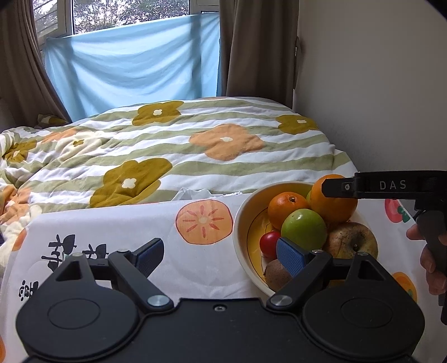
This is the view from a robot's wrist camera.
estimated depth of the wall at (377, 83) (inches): 24
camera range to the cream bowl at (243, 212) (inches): 11
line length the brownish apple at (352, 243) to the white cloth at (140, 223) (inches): 11
